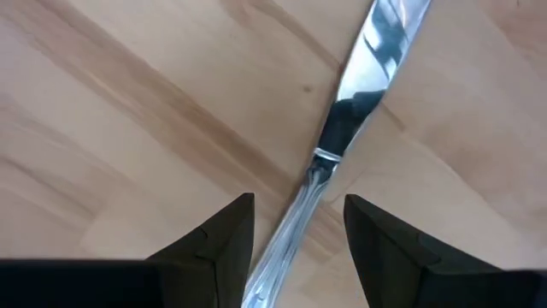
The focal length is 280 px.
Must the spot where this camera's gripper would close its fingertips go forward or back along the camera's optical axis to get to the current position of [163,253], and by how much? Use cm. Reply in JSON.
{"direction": "back", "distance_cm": 5.0}

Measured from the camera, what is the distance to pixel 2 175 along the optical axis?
0.406 feet

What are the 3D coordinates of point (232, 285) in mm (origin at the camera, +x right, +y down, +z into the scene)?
(-10, 32, 69)

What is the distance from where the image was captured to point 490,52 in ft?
0.34

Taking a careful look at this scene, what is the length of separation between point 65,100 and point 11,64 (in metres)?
0.02

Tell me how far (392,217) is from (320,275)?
0.238 ft

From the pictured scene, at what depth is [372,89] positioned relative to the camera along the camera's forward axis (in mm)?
107

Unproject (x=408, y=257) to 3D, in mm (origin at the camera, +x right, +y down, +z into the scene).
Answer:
(32, 24, 65)

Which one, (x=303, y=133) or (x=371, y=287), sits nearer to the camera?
(x=371, y=287)

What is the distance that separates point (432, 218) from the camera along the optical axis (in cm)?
13.0

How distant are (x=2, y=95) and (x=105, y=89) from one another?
4.3 cm

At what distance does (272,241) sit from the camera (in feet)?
0.43

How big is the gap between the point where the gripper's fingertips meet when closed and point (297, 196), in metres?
0.01

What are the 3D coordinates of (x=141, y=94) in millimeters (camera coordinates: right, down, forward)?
(-54, -25, 111)

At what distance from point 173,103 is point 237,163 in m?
0.04

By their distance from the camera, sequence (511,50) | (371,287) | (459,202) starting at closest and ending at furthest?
1. (371,287)
2. (511,50)
3. (459,202)

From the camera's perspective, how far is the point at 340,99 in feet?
0.36

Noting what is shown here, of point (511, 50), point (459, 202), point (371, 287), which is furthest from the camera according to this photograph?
point (459, 202)

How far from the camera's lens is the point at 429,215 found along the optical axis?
0.425ft

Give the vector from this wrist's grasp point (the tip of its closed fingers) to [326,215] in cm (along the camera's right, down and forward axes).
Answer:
(1.4, 0.9, 2.0)

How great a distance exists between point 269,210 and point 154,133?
6.1 cm

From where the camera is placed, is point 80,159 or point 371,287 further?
point 80,159

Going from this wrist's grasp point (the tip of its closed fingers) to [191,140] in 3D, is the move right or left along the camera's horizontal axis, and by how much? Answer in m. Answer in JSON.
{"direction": "left", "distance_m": 0.046}

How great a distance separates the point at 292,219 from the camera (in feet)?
0.42

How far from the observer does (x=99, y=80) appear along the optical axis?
0.11 meters

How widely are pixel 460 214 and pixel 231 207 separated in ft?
0.36

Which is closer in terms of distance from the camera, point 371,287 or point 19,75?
point 371,287
